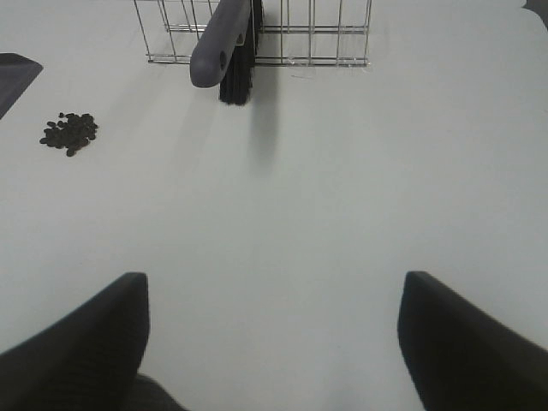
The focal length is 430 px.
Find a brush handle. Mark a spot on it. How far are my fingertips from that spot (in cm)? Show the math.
Where the fingertips would meet: at (274, 302), depth ≈ 12.0 cm
Brush handle: at (211, 55), depth ≈ 32.7 cm
Forward = object depth - fingertip depth = 32.7 - 12.0 = 20.7 cm
Right of the fingertips ≈ -4.8 cm
Down from the fingertips ≈ -13.5 cm
Straight-line distance = sqrt(forward^2 + right^2 + down^2) = sqrt(20.7^2 + (-4.8)^2 + (-13.5)^2) = 25.2 cm
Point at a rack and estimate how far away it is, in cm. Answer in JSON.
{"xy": [317, 33], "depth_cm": 61.6}
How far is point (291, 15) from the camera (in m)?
0.644
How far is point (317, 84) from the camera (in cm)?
54.7
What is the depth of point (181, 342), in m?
0.350
